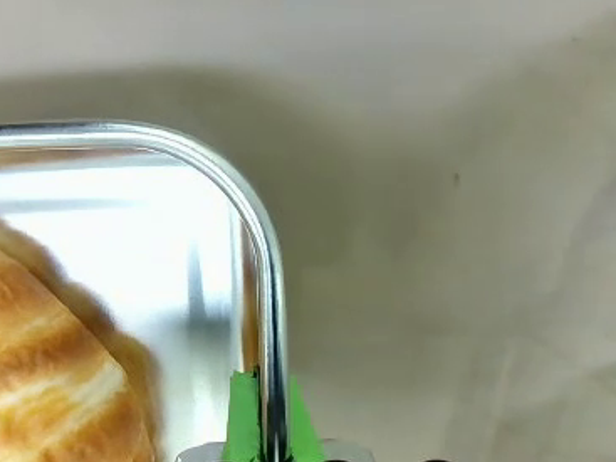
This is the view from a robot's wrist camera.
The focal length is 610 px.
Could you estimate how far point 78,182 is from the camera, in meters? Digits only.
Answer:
0.150
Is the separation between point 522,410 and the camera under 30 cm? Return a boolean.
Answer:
true
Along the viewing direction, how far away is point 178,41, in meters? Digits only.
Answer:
0.152
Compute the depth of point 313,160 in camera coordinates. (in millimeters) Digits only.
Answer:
163
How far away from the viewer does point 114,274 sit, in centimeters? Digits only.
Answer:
15.9
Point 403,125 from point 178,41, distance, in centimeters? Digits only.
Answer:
6.4
